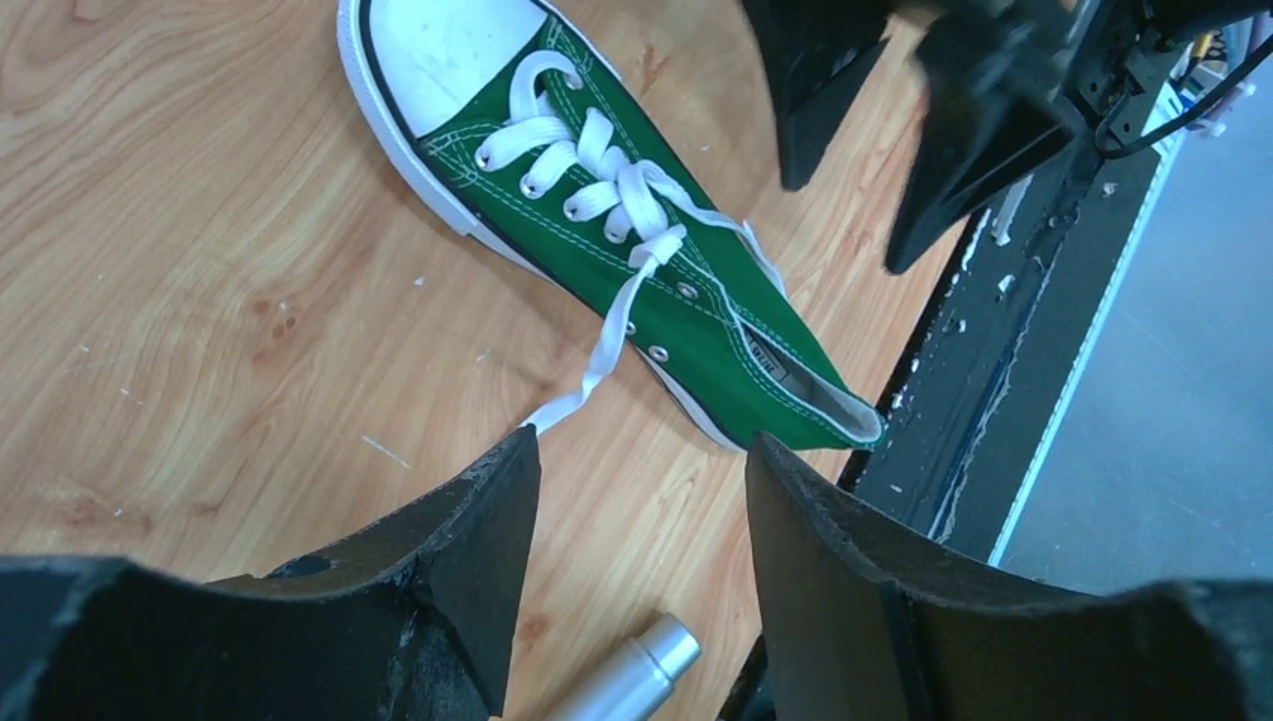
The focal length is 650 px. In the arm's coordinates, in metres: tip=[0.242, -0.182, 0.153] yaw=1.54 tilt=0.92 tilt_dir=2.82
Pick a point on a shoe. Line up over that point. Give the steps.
Shoe: pixel (631, 226)
Going straight down, the gripper lands at: (526, 396)
Gap right in the picture ≈ 0.025 m
Gap up in the picture ≈ 0.066 m
Picture right, in the arm's axes = (cos(yaw), sin(yaw)) = (cos(1.54), sin(1.54)) = (0.031, 1.000)
Picture up, in the arm's axes = (-sin(yaw), cos(yaw)) = (-1.000, 0.031)
Move = gap right × picture right + gap up × picture up = 0.025 × (0.031, 1.000) + 0.066 × (-1.000, 0.031) = (-0.065, 0.027) m
Target = tip + move = (0.242, -0.182) + (-0.065, 0.027) = (0.177, -0.155) m
Distance to move = √((-0.065)² + 0.027²) = 0.070 m
Lined up to begin with (within 0.02 m)? 0.070 ≥ 0.02, so no
